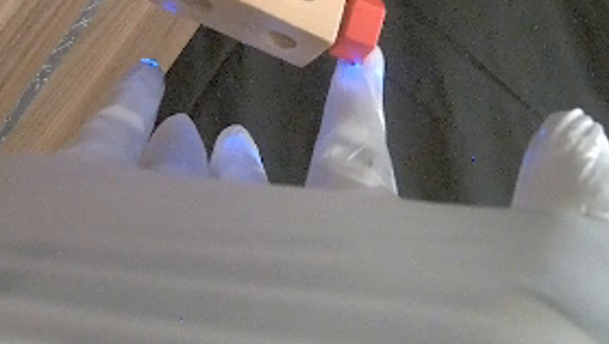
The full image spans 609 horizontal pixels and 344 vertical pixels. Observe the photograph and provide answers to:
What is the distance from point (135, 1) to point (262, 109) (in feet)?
0.813

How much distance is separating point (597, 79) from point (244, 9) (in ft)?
2.255

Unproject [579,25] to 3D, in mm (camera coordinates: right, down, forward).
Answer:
(391, -195, 673)

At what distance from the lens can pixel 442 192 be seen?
67.0cm

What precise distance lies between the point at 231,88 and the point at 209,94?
1.18 inches

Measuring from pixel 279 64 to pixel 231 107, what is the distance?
0.275ft

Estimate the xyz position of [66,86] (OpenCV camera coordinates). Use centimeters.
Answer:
(-20.6, -7.0, 41.0)

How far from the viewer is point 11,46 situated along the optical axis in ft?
1.011

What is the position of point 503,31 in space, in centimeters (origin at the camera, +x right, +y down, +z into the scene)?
(28.0, -18.5, 66.6)

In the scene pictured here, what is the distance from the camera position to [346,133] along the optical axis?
137 millimetres

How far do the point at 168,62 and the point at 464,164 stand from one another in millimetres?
417

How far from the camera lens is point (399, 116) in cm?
66.0

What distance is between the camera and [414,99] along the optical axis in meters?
0.661

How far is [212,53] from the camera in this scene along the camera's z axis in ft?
2.063

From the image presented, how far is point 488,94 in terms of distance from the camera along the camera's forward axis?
2.193 ft

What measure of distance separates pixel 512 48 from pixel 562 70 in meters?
0.077

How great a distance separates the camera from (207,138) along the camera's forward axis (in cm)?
63.7

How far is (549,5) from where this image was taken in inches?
26.33
